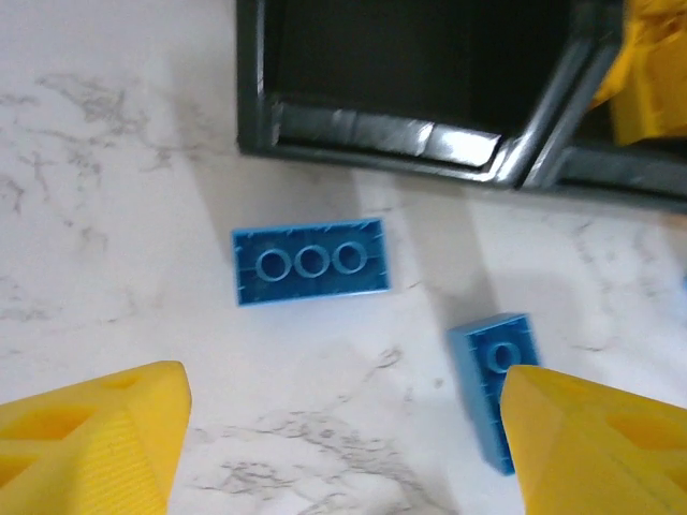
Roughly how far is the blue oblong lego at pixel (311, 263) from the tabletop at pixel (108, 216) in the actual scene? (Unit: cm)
9.4 centimetres

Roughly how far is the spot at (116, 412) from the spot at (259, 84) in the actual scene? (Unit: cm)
11.7 centimetres

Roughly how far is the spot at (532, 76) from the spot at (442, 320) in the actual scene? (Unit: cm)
11.2 centimetres

